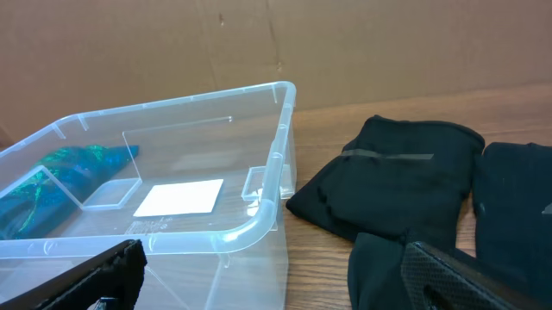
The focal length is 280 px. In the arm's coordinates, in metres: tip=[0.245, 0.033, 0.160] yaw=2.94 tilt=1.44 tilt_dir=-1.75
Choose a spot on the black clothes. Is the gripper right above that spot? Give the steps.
Black clothes: pixel (414, 189)
Going straight down, the gripper lands: below the image
Gap right in the image ≈ 0.123 m
Gap up in the image ≈ 0.162 m
Image right, in the arm's axes = (cos(yaw), sin(yaw)) = (cos(2.94), sin(2.94)) = (-0.980, 0.200)
Image up, in the arm's axes = (-sin(yaw), cos(yaw)) = (-0.200, -0.980)
Move = gap right × image right + gap up × image up = 0.123 × (-0.980, 0.200) + 0.162 × (-0.200, -0.980) = (-0.153, -0.134) m
New position = tip + move = (0.245, 0.033) + (-0.153, -0.134) = (0.092, -0.101) m
Distance to move = √((-0.153)² + (-0.134)²) = 0.203 m
Lined up (within 0.02 m)? 0.203 ≥ 0.02, so no
